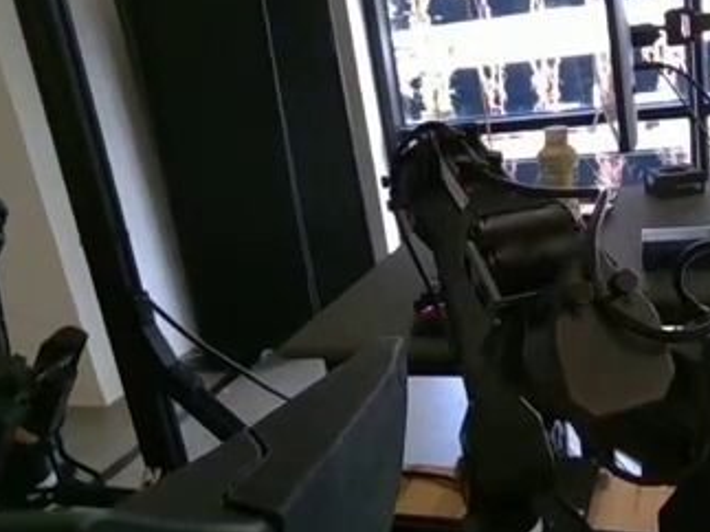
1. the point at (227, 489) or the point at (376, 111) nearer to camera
point at (227, 489)
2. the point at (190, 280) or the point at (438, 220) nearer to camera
point at (438, 220)
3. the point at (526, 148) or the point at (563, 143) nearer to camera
point at (563, 143)
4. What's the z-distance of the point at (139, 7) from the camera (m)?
3.17
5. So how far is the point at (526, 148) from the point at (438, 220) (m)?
3.09
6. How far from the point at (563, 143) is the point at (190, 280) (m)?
2.61
